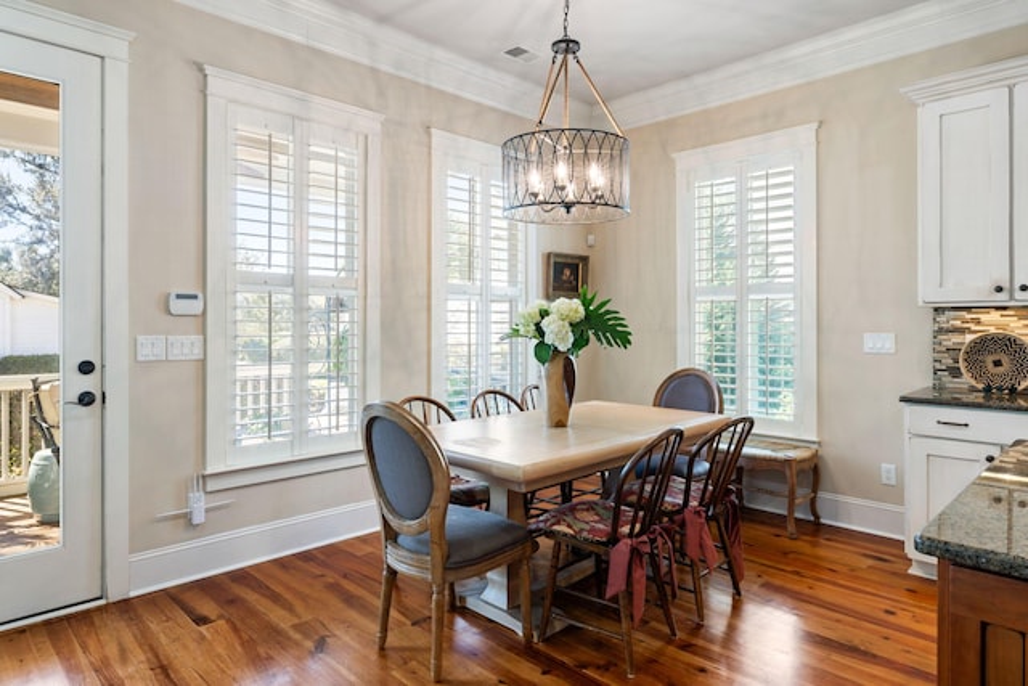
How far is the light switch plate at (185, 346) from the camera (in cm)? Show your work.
Edges: (166, 348), (204, 348)
Real size ≈ 19.0 cm
Size in pixels = 204 − 166 = 38 px
Focal length ≈ 630 px
Depth = focal length × real size ÷ size in pixels = 630 × 19.0 ÷ 38 = 315.0 cm
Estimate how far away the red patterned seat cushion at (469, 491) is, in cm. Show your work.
Edges: (450, 491), (489, 491)
Real size ≈ 20.0 cm
Size in pixels = 489 − 450 = 39 px
Depth = focal length × real size ÷ size in pixels = 630 × 20.0 ÷ 39 = 323.1 cm
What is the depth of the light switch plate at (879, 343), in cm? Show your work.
Edges: (862, 343), (895, 343)
Real size ≈ 20.2 cm
Size in pixels = 895 − 862 = 33 px
Depth = focal length × real size ÷ size in pixels = 630 × 20.2 ÷ 33 = 385.6 cm
